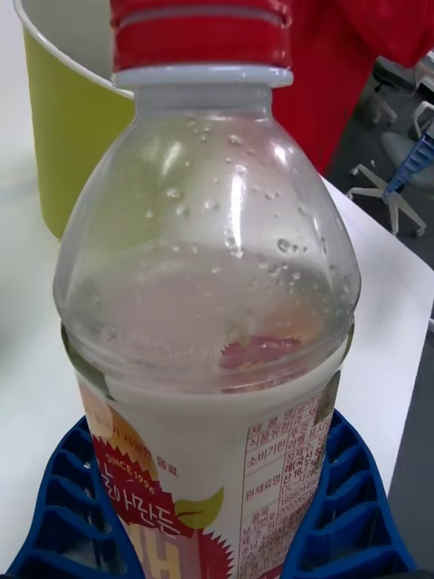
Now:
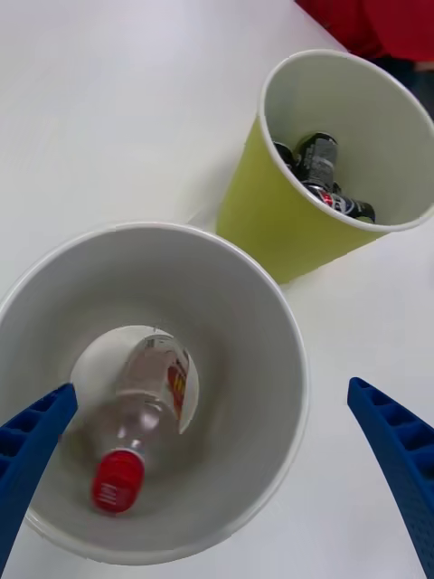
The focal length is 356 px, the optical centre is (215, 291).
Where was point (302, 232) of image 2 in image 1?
[77, 126]
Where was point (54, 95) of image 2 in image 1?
out of view
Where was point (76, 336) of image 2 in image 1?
out of view
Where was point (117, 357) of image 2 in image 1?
out of view
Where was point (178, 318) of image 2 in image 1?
out of view
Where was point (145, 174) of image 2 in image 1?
out of view
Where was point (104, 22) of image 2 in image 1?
out of view
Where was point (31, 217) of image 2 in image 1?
out of view
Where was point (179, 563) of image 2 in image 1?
out of view
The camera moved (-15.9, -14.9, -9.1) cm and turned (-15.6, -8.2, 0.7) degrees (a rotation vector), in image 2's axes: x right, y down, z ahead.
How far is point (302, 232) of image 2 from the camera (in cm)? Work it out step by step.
Same point in image 1: (77, 126)
Lens distortion: small
Corrected for the turn = (77, 126) rotated by (15.6, 8.2, -0.7) degrees = (111, 2)
Shift in y = 2 - 232 = -230 px
Pixels from centre = 2 - 291 = -289 px
Depth = (focal length * move down - pixels from centre * move ahead) / shift = (356 * (-14.9) - (-289) * (-9.1)) / (-230) = (-5304.4 - 2629.9) / (-230) = -7934.3 / (-230) = 34.5 cm
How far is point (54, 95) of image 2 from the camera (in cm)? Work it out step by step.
Same point in image 1: out of view, so can't triangulate
Depth ~ 52.9 cm
